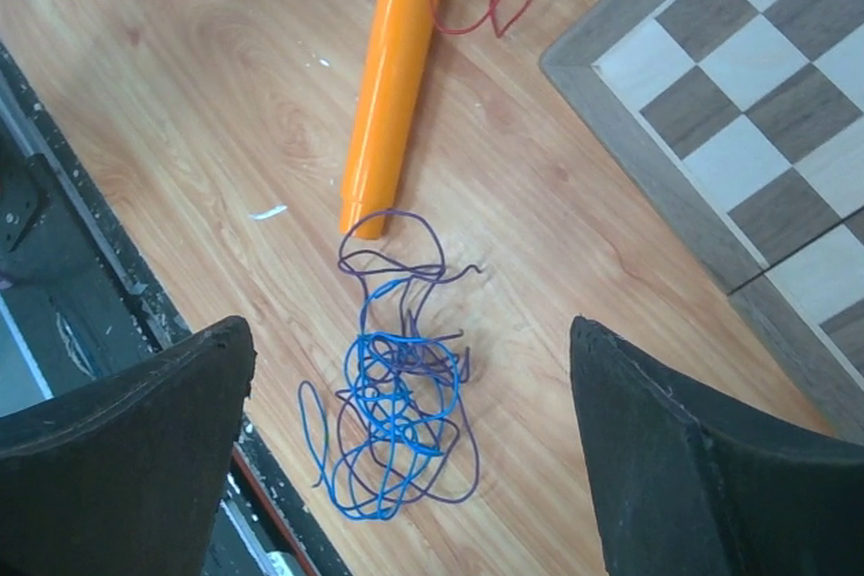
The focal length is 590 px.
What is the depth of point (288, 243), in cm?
39.2
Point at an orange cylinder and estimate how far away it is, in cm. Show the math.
Position in the image: (402, 18)
Edges: (362, 77), (418, 89)
Size in the image = √((418 − 362)² + (89 − 77)²) = 57 px
Real size ≈ 3.2 cm
Depth = focal length × real size ÷ size in the image = 590 × 3.2 ÷ 57 = 33.1 cm
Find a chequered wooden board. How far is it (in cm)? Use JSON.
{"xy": [811, 77], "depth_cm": 23.8}
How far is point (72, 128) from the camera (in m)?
0.51
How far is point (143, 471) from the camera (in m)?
0.09
